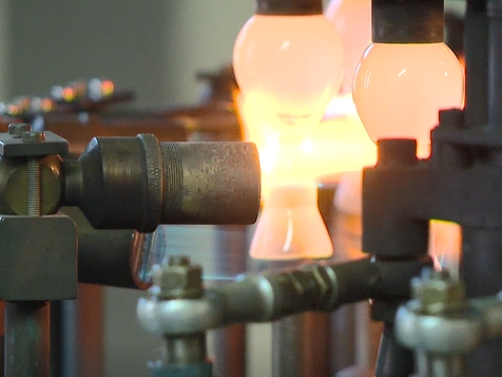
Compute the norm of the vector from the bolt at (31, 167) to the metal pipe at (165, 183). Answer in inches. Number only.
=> 2.5
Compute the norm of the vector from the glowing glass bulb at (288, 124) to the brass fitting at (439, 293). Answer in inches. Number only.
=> 12.6
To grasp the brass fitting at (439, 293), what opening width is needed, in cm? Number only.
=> 2.2
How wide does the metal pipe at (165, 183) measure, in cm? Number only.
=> 3.8
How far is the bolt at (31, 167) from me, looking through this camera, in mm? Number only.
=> 840
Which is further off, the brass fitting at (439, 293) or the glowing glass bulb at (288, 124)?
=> glowing glass bulb
